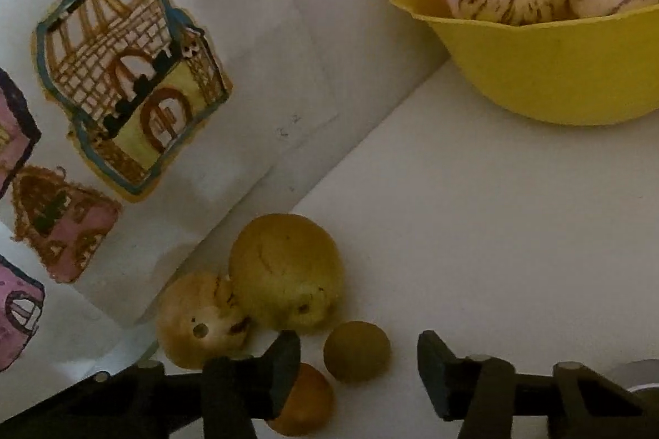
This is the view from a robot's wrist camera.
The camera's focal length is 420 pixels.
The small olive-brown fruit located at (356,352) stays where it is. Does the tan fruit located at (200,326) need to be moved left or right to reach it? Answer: Right
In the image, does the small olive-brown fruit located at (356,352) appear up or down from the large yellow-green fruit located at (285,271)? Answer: Down
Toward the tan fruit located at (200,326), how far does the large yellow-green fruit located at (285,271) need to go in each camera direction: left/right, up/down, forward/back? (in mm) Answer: 45 millimeters left; 28 millimeters down; 11 millimeters forward
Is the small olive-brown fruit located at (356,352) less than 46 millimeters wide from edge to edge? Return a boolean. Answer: True
